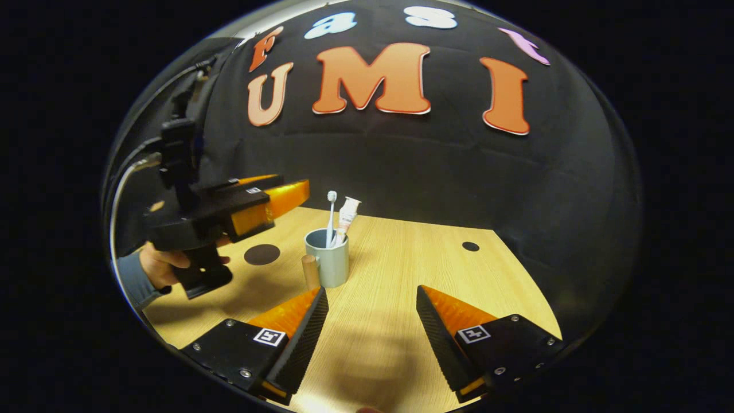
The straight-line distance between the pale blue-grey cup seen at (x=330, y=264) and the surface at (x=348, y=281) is 3 inches.
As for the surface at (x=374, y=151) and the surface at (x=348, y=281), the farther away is the surface at (x=374, y=151).
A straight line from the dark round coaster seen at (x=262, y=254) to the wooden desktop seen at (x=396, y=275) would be 13 inches long.
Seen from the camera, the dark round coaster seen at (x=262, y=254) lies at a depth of 16 inches.
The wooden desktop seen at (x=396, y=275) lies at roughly 14 inches from the camera.
